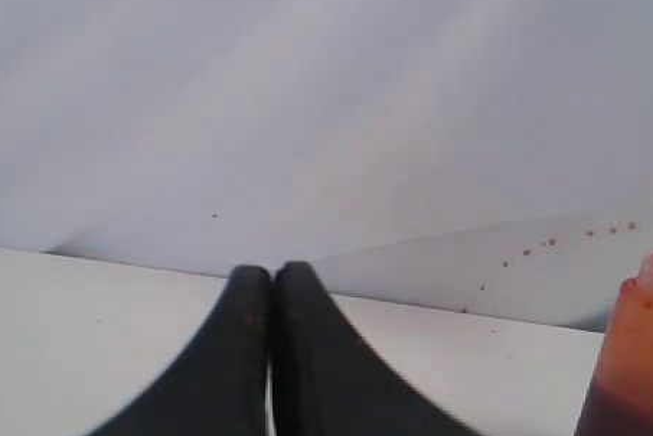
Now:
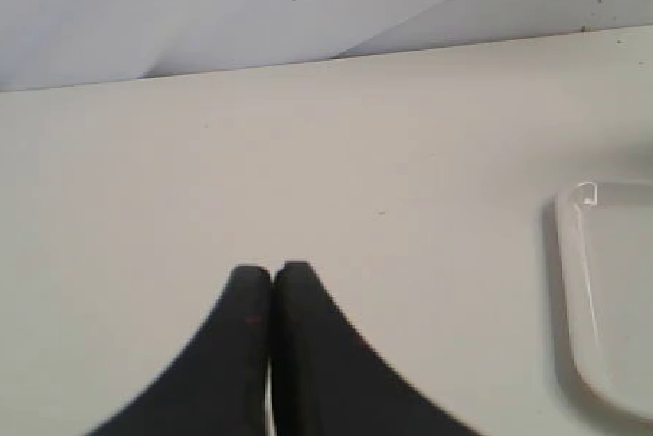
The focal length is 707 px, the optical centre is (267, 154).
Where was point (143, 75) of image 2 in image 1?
[46, 251]
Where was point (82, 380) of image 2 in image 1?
out of view
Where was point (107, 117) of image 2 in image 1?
out of view
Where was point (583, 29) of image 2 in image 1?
[464, 310]
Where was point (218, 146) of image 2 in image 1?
[105, 346]
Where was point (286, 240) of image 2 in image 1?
out of view
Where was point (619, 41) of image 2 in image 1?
[493, 330]
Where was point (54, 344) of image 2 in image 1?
out of view
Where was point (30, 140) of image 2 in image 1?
out of view
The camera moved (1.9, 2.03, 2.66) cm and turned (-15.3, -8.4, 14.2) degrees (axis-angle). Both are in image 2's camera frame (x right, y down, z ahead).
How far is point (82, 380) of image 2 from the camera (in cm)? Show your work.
Same point in image 1: out of view, so can't triangulate
Depth by eye ≈ 37.8 cm
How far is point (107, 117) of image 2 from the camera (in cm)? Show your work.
Same point in image 1: out of view, so can't triangulate
Depth by eye ≈ 65.6 cm
